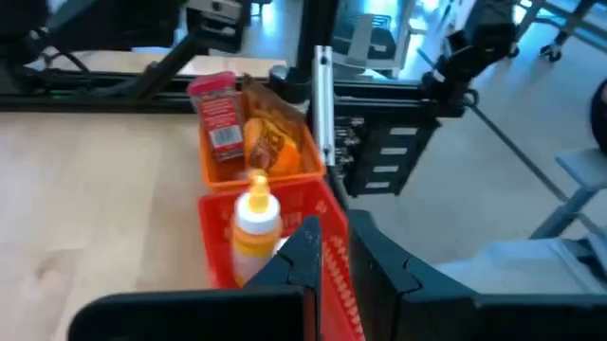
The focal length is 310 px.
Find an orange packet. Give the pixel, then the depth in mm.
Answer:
(272, 150), 286 mm

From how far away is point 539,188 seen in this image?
68.91 inches

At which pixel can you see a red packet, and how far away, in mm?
(220, 119), 311 mm

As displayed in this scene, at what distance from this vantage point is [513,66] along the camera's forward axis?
313.9 cm

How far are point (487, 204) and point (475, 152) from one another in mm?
444

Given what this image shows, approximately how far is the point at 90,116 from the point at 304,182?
12.00 inches

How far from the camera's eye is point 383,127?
0.495m

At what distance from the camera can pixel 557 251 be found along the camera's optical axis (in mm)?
578

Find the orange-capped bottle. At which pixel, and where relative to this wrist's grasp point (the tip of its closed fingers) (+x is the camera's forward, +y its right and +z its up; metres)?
(253, 220), offset (0.085, -0.043, -0.010)

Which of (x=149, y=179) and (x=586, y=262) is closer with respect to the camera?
(x=149, y=179)

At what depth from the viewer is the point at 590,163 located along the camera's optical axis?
587 millimetres

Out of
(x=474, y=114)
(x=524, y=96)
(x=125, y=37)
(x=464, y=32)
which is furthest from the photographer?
(x=524, y=96)

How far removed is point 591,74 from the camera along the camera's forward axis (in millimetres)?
3271

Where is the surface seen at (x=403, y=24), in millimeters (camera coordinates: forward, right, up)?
(1653, 528, 811)

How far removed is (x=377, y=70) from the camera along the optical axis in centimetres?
170.1

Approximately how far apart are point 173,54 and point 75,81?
0.146m

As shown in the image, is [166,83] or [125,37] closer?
[125,37]

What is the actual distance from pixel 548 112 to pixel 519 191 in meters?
1.266

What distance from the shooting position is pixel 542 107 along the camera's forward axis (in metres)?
2.526

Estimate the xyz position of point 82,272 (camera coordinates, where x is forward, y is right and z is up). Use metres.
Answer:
(0.250, -0.184, -0.081)
